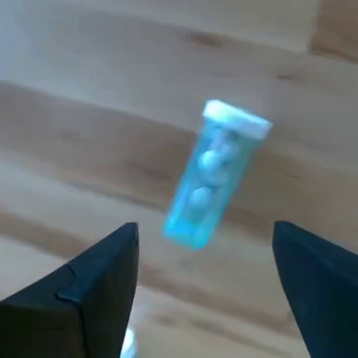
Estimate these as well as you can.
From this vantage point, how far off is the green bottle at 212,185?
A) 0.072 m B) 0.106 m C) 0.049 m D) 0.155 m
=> D
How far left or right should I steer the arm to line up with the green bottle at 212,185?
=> 0.005 m to the right
